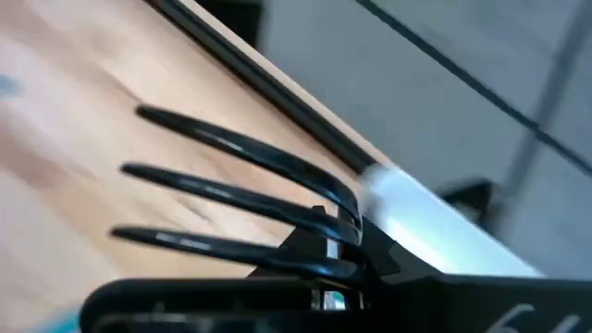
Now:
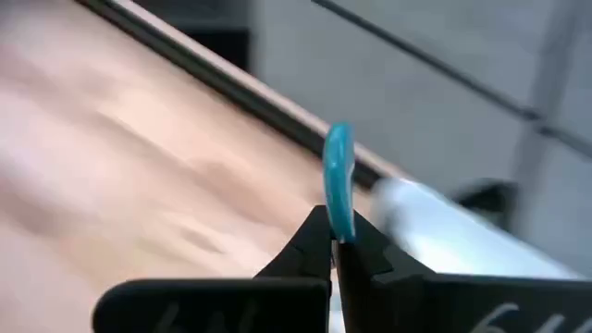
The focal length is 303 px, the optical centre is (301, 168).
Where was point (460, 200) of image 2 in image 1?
[445, 195]
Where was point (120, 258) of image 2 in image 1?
[112, 215]
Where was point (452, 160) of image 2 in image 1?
[449, 157]
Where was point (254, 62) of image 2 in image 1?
[262, 36]
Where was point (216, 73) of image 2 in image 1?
[222, 43]
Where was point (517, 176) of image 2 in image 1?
[510, 180]
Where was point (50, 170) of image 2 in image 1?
[48, 122]
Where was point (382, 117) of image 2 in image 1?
[385, 106]
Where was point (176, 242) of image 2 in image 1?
[167, 205]
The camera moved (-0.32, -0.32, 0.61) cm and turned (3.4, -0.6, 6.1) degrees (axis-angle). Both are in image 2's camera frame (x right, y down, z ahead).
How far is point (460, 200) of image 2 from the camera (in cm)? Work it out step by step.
Match in image 1: (445, 195)
Lens distortion: small
With the camera's turn undone = (445, 195) rotated by (-3.4, 0.6, -6.1) degrees = (453, 198)
Disparity in x = 453 - 460 = -7 px, too small to triangulate
Depth by eye ≈ 38.9 cm
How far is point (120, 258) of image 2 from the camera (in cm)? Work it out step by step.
Match in image 1: (112, 215)
Lens distortion: small
With the camera's turn undone = (112, 215) rotated by (-3.4, 0.6, -6.1) degrees = (121, 253)
Disparity in y = 253 - 258 = -5 px, too small to triangulate
Depth by eye ≈ 27.4 cm
